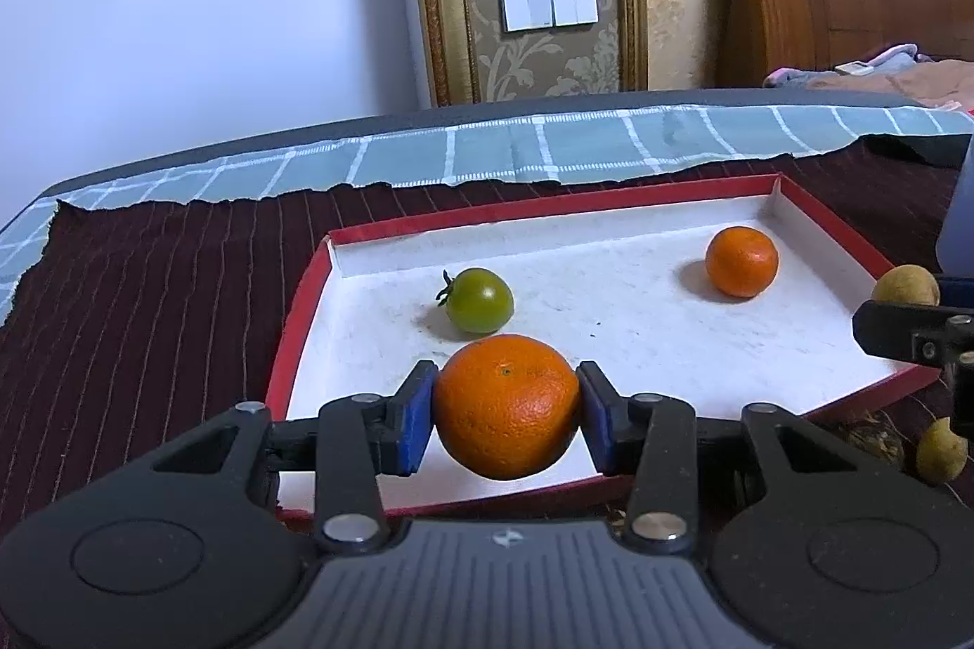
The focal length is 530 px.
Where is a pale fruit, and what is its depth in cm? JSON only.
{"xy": [907, 282], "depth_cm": 14.4}
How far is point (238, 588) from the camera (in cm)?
4.4
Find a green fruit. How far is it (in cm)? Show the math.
Location: (478, 304)
Edge pixels: (438, 301), (513, 301)
Apparent span = 513 - 438 = 75 px
Actual span ≈ 3.9 cm
Distance = focal length × actual span / apparent span = 530 × 3.9 / 75 = 27.6 cm
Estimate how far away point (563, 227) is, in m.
0.334
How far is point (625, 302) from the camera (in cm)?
28.9
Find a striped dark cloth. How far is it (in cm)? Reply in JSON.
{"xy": [146, 319], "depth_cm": 30.5}
